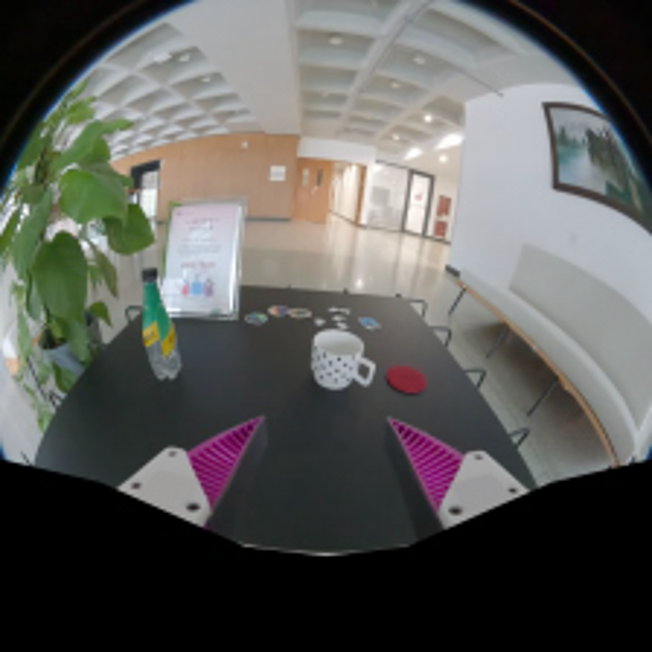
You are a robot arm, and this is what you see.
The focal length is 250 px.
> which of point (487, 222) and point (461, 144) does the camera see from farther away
point (461, 144)
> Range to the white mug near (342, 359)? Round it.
0.4 m
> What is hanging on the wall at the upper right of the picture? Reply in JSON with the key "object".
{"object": "framed picture"}
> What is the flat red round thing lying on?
the black table
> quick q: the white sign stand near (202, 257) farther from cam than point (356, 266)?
no
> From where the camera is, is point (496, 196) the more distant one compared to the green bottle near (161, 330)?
yes
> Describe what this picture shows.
A gripper with two magenta fingers faces a black table holding a spotted mug, a bottle, a sign and some small flat items, in a bright lobby with a leafy plant and a long bench.
